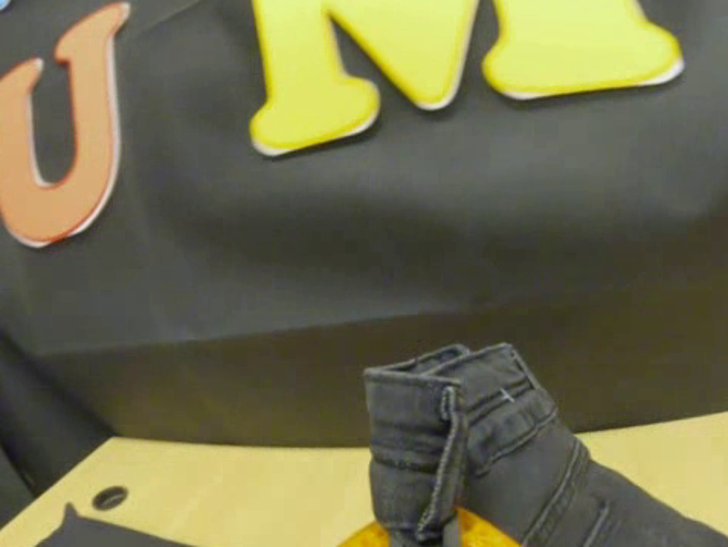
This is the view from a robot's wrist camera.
Input: Is the spot at pixel (x=287, y=34) further back in the scene than the spot at pixel (x=72, y=309)?
A. Yes B. No
Output: B
Input: how far apart the spot at pixel (x=287, y=34) and the spot at pixel (x=86, y=310)
A. 30.4cm B. 42.8cm
Output: B
Input: What's the depth to the spot at pixel (x=519, y=217)?
A. 63.7cm B. 36.4cm
Output: B
Input: Along the camera's depth axis, how much farther is the spot at pixel (x=48, y=318) than the spot at pixel (x=350, y=292)?
A. 5.6cm B. 8.1cm C. 3.9cm D. 11.7cm
Output: D
Input: I want to know how far the spot at pixel (x=86, y=310) is from the camera.
A. 125.2cm B. 54.5cm C. 82.6cm D. 189.9cm
Output: B
Input: How far away from the viewer does the spot at pixel (x=89, y=469) sit?
A. 21.8cm B. 102.1cm C. 61.0cm D. 36.4cm
Output: C
Input: I need the actual distance from the spot at pixel (x=350, y=292) to the spot at pixel (x=48, y=318), not the on-screen one.
A. 42.7cm B. 17.4cm C. 11.1cm D. 27.2cm
Output: A
